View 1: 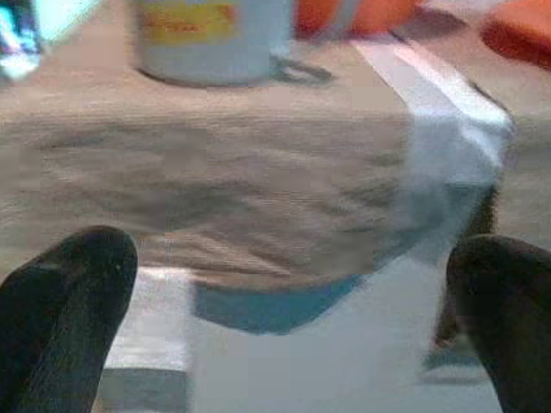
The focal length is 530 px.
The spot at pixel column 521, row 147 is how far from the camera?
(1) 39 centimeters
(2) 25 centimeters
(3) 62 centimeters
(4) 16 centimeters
2

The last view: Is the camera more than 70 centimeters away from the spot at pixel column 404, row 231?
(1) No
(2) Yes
1

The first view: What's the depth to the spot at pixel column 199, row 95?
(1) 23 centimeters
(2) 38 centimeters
1

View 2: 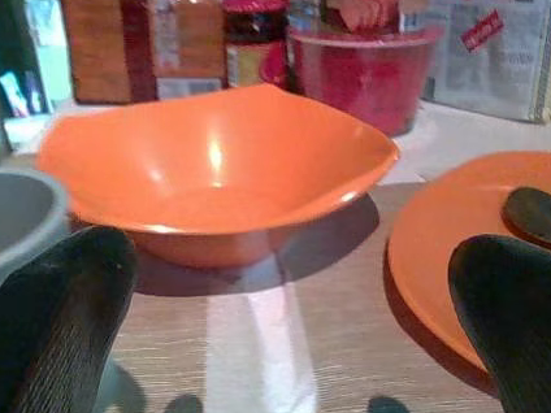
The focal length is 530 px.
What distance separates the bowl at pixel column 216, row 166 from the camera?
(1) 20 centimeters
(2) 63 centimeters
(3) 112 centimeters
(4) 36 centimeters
4

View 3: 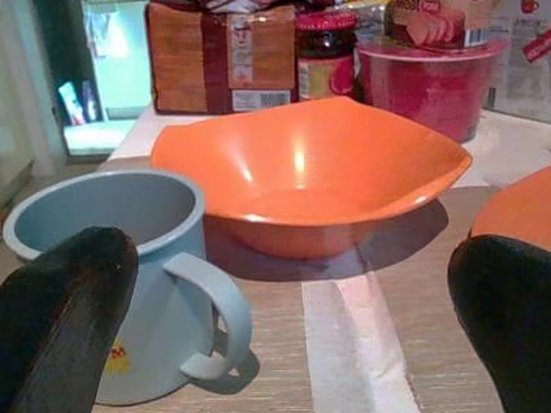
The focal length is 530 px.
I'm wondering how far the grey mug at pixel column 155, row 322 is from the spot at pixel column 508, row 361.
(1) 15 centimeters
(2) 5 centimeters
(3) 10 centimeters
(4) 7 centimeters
1

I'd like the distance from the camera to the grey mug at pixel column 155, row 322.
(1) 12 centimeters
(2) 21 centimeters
2

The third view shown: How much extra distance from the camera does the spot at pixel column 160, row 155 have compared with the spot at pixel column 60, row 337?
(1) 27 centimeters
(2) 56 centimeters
1

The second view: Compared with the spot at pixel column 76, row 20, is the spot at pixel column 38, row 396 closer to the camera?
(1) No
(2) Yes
2

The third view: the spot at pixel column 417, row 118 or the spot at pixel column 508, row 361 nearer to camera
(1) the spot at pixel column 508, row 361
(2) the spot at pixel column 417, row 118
1

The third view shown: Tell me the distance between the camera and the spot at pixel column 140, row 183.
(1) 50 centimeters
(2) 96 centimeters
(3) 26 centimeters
3

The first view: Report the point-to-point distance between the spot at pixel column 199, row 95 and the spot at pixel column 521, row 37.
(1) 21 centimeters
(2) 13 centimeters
1

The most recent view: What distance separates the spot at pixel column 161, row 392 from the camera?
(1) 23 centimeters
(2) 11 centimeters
1

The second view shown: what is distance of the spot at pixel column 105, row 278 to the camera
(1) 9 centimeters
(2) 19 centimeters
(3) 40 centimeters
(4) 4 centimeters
1

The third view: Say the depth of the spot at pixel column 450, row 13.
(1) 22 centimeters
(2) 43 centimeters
2

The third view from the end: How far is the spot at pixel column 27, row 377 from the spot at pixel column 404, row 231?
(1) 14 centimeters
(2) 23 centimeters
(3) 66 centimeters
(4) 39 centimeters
2

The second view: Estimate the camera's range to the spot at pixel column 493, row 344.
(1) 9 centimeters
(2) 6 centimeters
1

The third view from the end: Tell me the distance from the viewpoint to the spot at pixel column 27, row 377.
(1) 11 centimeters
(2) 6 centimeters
2

